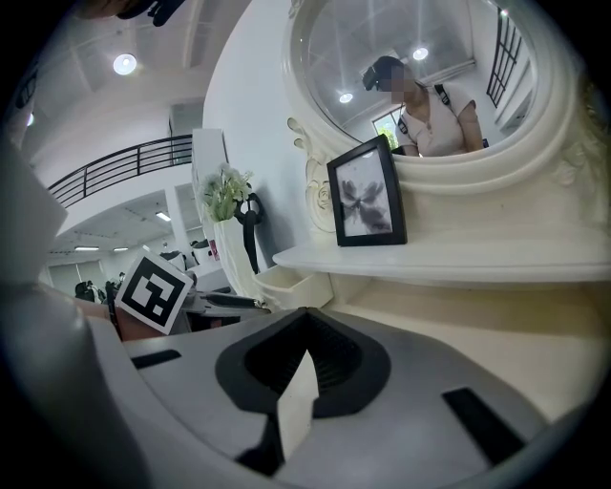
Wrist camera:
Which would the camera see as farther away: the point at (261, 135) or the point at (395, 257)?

point at (261, 135)

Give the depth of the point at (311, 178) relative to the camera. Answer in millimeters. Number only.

334

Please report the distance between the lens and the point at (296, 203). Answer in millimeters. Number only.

475

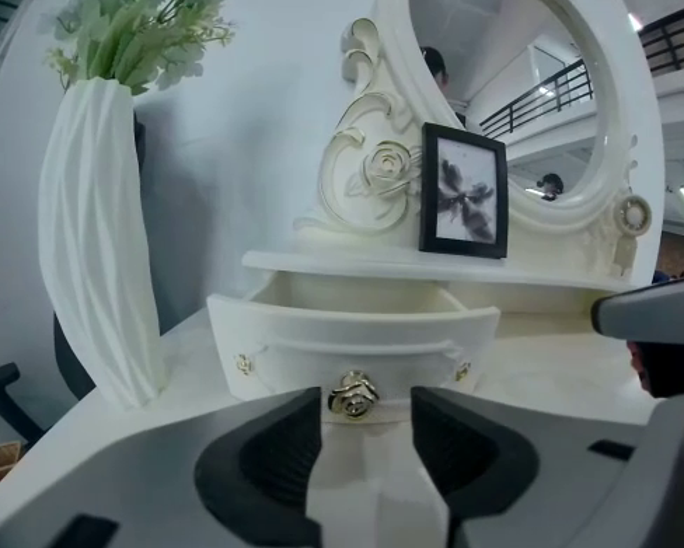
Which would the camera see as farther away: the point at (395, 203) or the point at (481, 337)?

point at (395, 203)

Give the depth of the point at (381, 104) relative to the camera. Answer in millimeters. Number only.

226

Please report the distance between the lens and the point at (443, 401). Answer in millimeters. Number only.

69

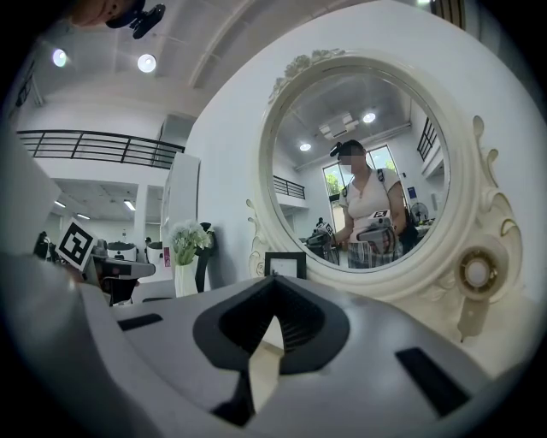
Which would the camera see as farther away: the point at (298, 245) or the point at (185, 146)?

point at (185, 146)

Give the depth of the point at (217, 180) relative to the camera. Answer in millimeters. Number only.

783

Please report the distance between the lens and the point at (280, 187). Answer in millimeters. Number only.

374

